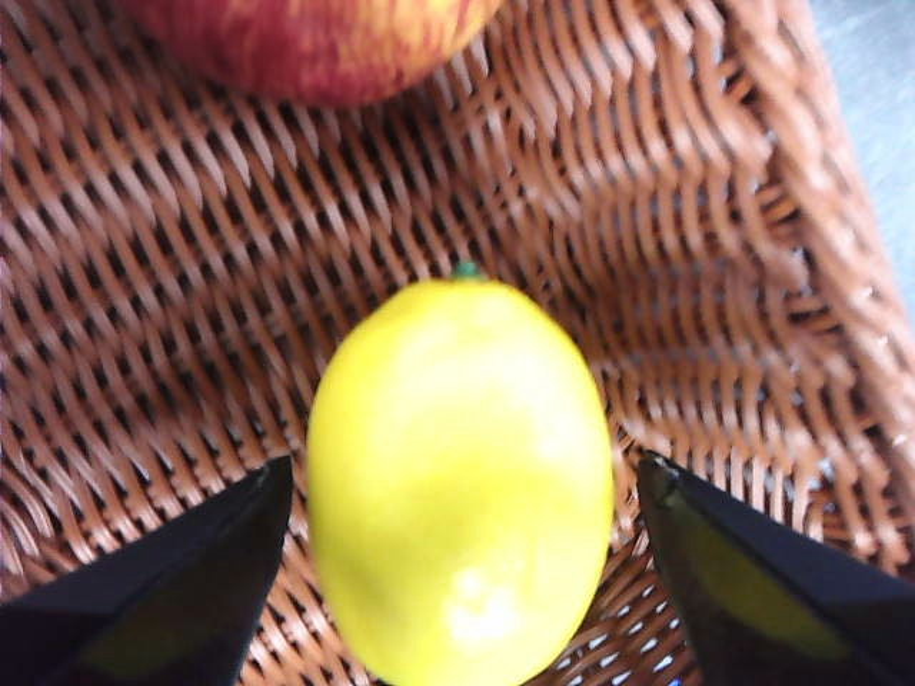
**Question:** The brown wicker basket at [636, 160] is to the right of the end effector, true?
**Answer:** yes

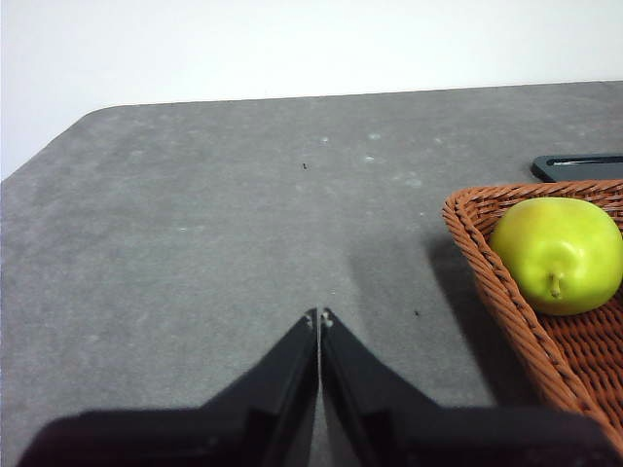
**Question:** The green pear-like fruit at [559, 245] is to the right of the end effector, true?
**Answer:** yes

